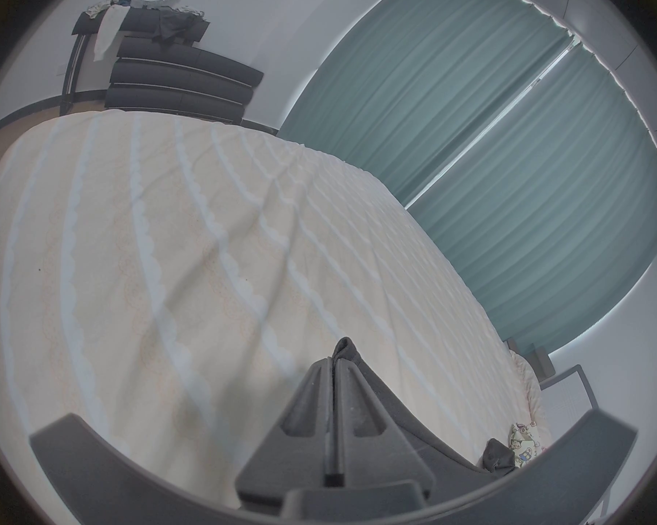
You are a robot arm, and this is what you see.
Identify whichever of the point at (268,176) and the point at (375,211) lies farther from the camera. -> I think the point at (375,211).
Measure the straight-line distance from the point at (465,239) to the point at (488,203). -> My estimate is 0.309 metres.
Estimate depth: the point at (488,203). -> It's about 1.021 metres away.
Which is nearer to the camera, would you say: the point at (307,112) or the point at (257,344)? -> The point at (257,344) is closer.
Guess how far the point at (465,239) is from the lens. -> About 1.176 metres.
Camera distance of the point at (339,104)? -> Maybe 1.400 metres.
Give me the direct distance from the point at (339,104) to the point at (268,176). -> About 1.668 metres.
